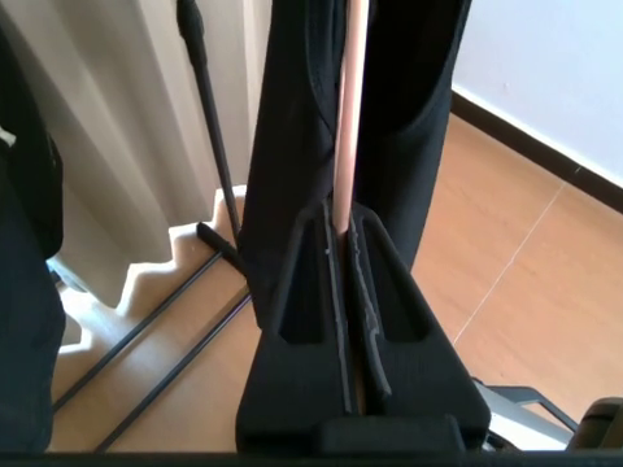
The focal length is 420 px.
Okay, pixel (217, 96) versus pixel (591, 274): which one's closer to the camera?

Pixel (217, 96)

What is the distance between the camera and pixel (465, 283)?

Around 1.29 m

Please report the distance between the lens and pixel (157, 356).

Around 1.13 m

Pixel (175, 317) closer than 0.55 m to the lens? (yes/no)

No

From the camera, how far is pixel (209, 249)?

Around 1.30 m

What distance separates pixel (208, 199) from the camera?

Around 1.25 m

